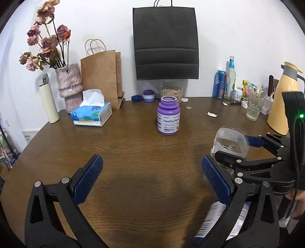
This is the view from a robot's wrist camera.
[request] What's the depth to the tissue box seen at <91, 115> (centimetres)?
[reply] About 35.9 cm.
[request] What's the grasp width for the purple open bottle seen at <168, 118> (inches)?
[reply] About 2.4 in.
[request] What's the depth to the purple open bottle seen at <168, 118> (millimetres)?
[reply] About 306 mm.
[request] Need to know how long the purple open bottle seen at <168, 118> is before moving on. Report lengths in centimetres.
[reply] About 11.0 cm.
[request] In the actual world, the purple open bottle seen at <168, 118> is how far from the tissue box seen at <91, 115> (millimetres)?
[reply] About 251 mm.
